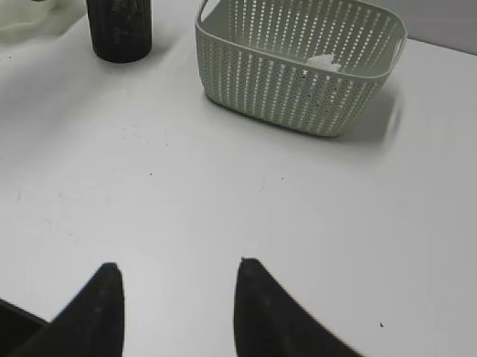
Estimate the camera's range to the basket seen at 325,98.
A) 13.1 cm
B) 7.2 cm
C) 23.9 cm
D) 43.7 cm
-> D
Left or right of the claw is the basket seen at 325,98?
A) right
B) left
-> A
